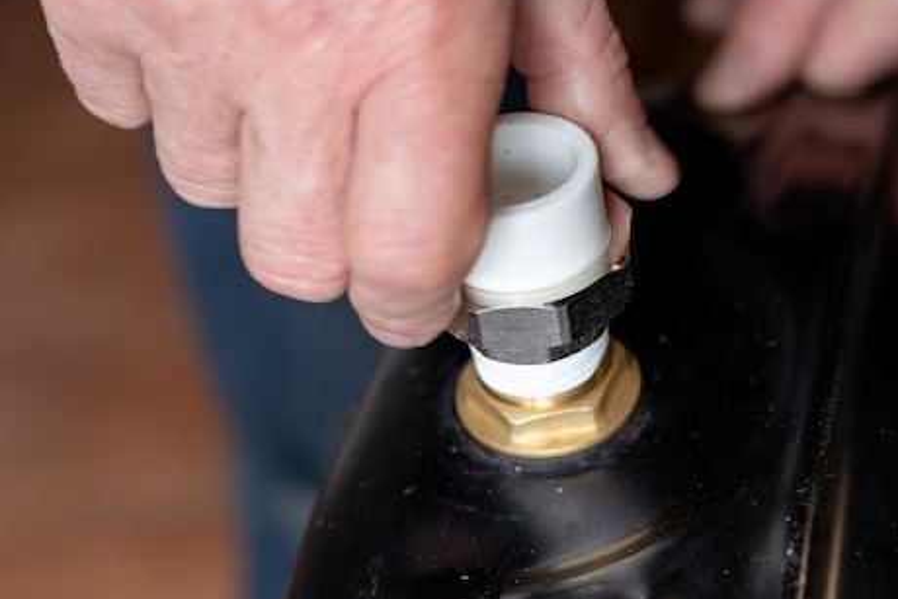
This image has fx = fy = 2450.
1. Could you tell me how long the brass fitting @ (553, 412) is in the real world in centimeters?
3.7
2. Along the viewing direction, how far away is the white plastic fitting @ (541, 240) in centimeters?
46.5
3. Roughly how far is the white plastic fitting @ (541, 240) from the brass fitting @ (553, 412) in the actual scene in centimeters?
5.2
